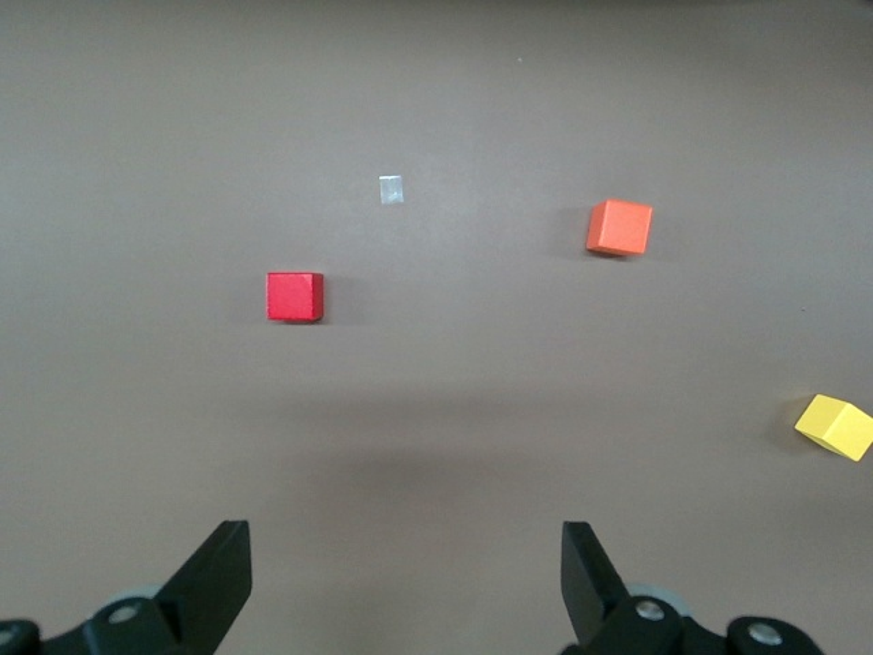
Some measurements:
### Which direction, right or left, gets the red block near x=295, y=294 over to the orange cube near x=619, y=221?
right

### Check this for me: is the red block near x=295, y=294 wider than 12 cm? True or false?
False.

### In the robot's view, is the orange cube near x=619, y=221 narrower than 14 cm? True or false?
True.

